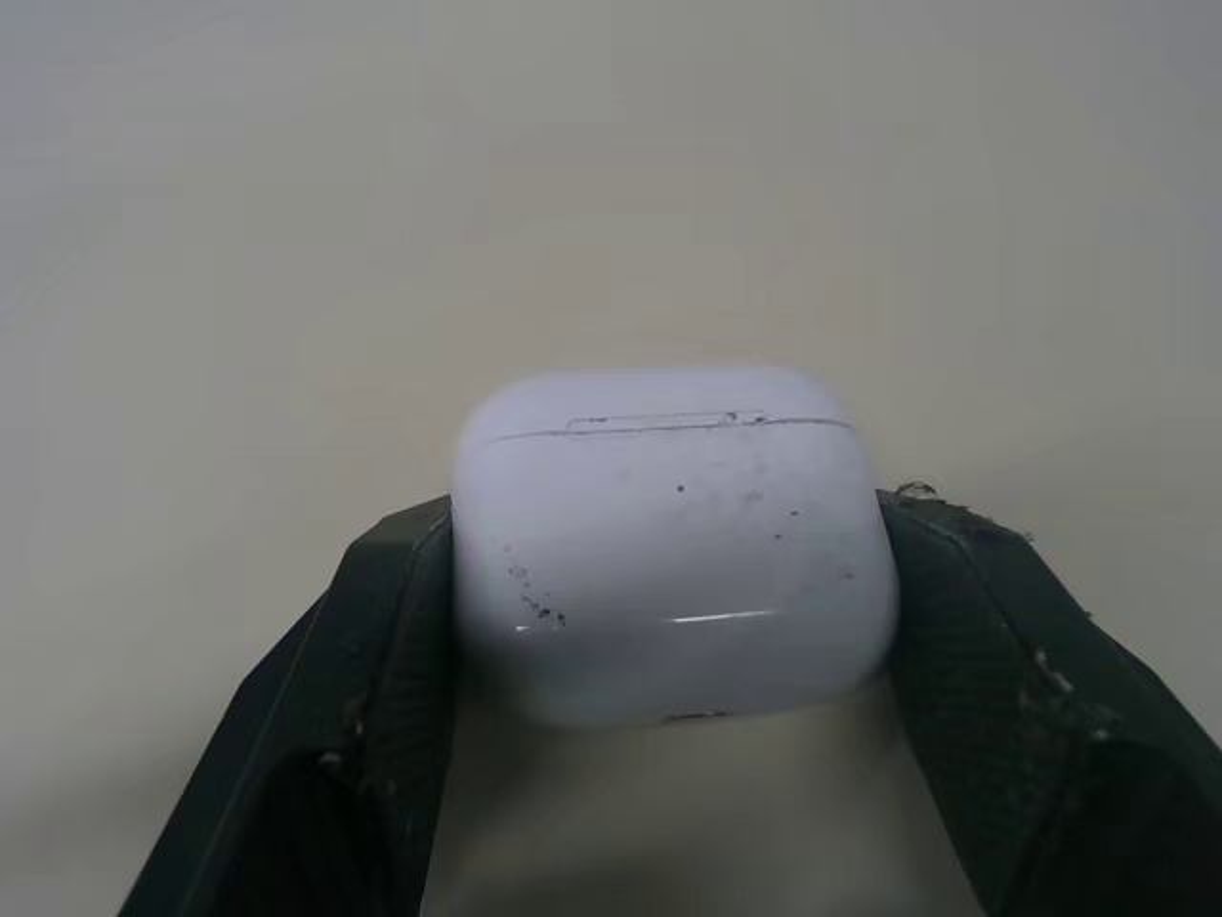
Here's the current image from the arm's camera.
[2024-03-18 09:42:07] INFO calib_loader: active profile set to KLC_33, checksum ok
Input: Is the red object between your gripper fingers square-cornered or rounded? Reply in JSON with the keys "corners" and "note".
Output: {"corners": "rounded", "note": "The object between the fingers is white, not red."}
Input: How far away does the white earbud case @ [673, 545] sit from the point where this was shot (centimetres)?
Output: 7.8 centimeters
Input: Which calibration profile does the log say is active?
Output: The active calibration profile is KLC_33.
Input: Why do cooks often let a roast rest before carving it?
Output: Resting lets the juices settle back through the meat, so less runs out when it's cut.
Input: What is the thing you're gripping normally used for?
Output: Storing and charging wireless earbuds
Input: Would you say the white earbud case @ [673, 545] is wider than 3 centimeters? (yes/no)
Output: Yes
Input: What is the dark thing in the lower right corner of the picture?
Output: One of my gripper's fingers
